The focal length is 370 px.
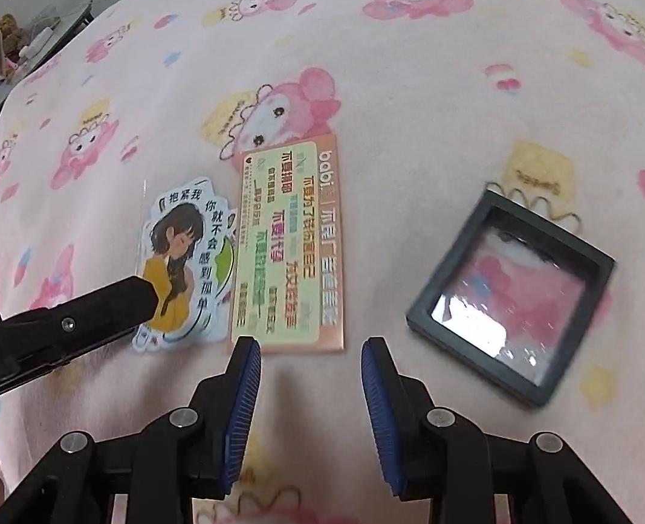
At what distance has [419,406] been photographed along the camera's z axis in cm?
8.5

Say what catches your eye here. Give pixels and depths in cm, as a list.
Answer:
- card (292, 251): 17.3 cm
- blanket (495, 19): 20.2 cm
- sticker (187, 260): 18.7 cm
- black square frame box (510, 297): 14.3 cm

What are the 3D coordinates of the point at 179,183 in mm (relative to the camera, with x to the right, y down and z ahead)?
(-87, -47, 210)

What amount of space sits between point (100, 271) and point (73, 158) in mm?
143

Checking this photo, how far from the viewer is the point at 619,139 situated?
0.489ft

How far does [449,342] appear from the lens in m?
0.138

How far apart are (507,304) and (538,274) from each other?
20 millimetres

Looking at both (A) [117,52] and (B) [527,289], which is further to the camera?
(A) [117,52]

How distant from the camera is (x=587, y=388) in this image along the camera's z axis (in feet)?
0.394

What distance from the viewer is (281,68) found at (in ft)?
0.745

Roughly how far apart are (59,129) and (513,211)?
411mm

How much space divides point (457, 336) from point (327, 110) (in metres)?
0.140

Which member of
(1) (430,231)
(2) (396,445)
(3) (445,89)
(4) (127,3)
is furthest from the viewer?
(4) (127,3)

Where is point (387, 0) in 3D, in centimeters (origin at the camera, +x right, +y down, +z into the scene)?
(5.3, -20.4, 23.6)

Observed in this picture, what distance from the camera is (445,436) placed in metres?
0.071

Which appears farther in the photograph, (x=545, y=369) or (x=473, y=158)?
(x=473, y=158)

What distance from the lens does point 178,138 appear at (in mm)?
228

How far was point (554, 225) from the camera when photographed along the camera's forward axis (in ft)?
0.442
